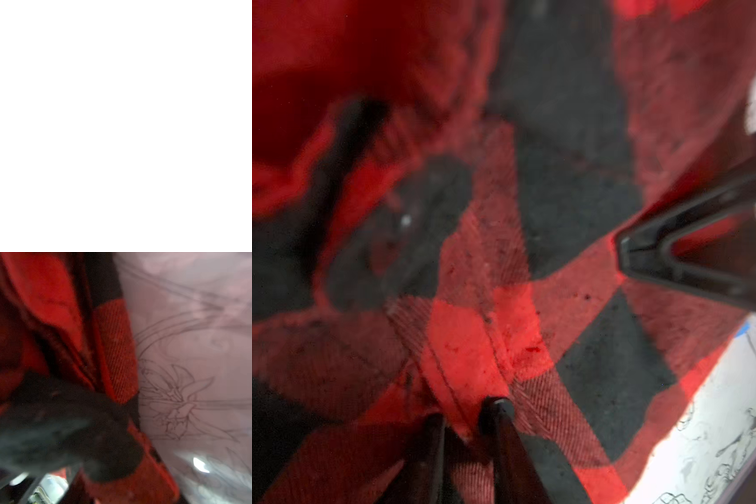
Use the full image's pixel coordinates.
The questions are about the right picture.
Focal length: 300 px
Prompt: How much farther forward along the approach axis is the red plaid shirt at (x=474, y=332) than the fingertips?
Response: 1.5 cm

